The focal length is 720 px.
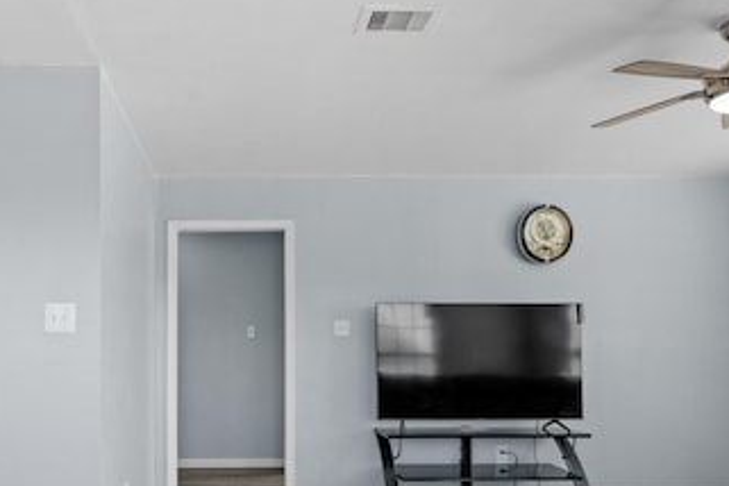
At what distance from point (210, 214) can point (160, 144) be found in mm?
966

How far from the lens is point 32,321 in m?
2.96

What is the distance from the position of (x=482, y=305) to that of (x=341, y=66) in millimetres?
2511

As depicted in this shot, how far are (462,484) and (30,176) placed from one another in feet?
12.0

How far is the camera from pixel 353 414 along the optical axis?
5276mm

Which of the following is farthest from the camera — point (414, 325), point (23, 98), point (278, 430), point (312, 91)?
point (278, 430)

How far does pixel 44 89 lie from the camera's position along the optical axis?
3.11 m

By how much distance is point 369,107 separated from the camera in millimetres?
3952

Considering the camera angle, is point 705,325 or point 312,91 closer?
point 312,91

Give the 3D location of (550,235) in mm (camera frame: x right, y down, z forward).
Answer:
(1334, -33, 5673)

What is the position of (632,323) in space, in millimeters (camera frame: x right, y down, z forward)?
(1959, 632, 5769)

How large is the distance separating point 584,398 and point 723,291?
1.34m

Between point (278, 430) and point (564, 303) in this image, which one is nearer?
point (564, 303)

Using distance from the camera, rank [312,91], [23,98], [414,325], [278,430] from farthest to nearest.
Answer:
[278,430], [414,325], [312,91], [23,98]

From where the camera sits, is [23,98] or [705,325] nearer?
[23,98]

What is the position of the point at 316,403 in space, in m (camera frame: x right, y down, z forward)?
(-0.36, 1.19, 5.24)

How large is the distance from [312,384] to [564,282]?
2034 mm

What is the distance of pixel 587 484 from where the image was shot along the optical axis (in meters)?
4.96

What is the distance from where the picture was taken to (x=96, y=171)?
3101 mm

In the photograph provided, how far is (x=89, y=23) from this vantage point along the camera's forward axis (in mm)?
2745

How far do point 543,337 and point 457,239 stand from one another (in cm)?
94

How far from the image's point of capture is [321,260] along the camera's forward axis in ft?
17.7

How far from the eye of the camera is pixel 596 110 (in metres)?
4.21
